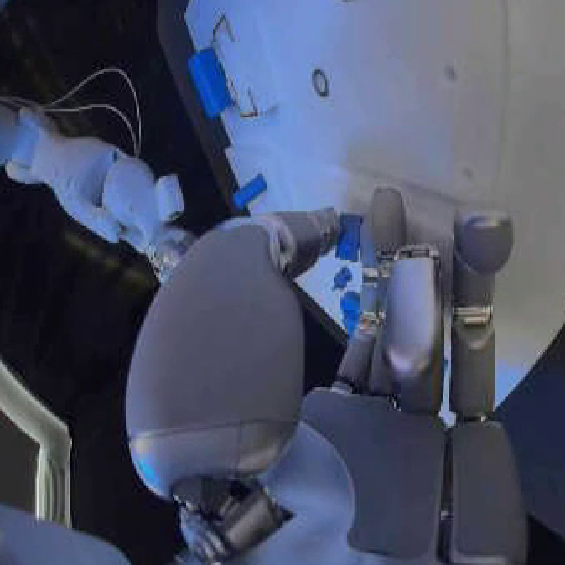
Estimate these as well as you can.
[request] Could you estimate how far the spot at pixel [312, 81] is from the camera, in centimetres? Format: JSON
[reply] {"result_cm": 10.7}
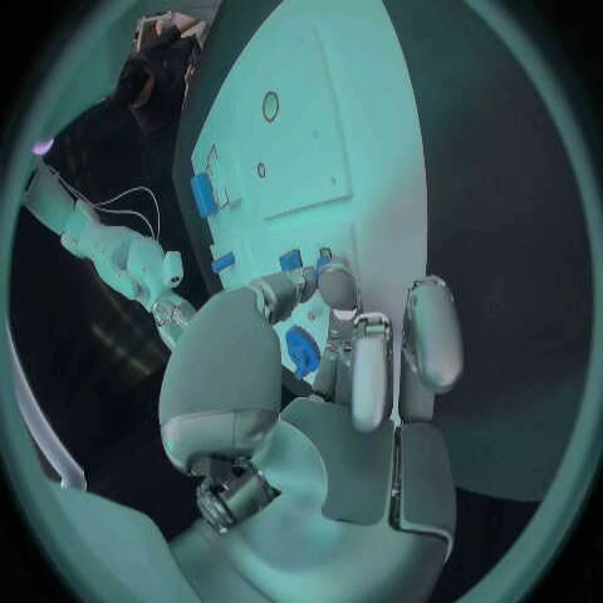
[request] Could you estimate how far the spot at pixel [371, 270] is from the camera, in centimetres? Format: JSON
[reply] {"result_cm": 12.6}
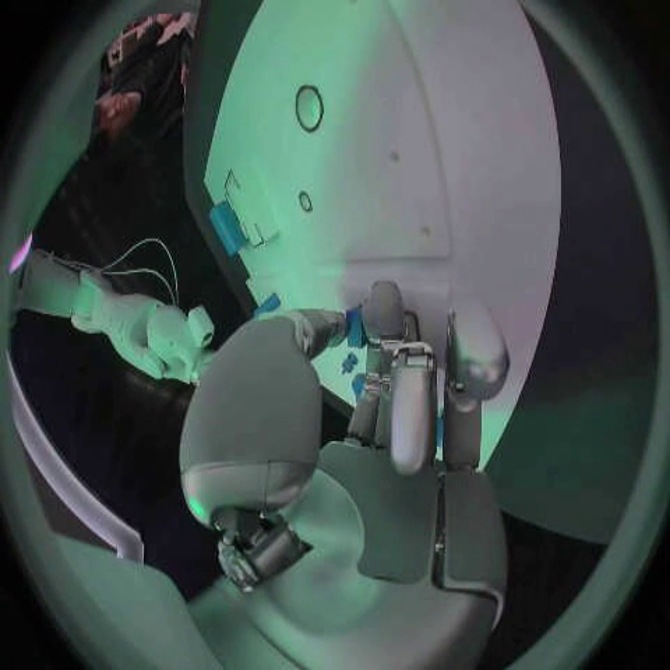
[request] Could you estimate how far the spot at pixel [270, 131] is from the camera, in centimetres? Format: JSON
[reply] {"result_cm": 10.2}
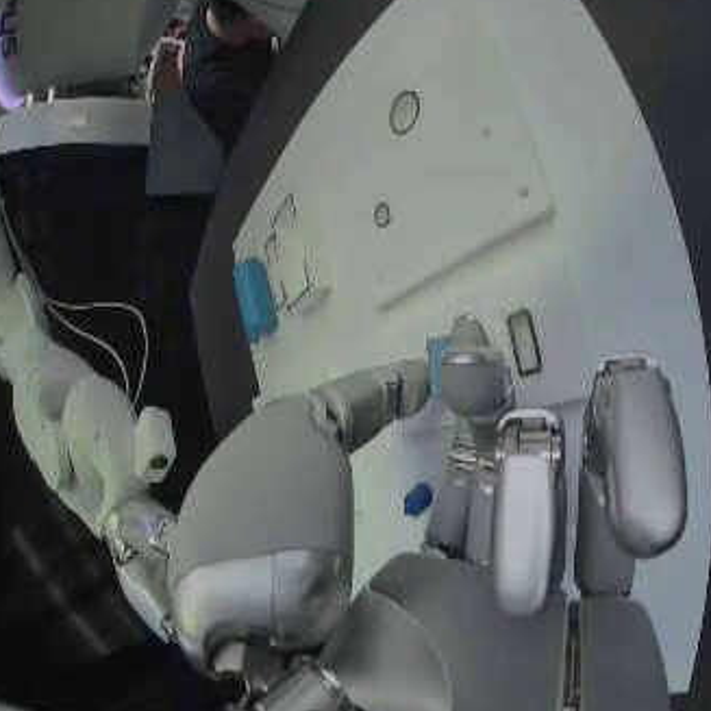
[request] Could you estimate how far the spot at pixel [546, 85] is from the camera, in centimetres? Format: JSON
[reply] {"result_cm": 9.7}
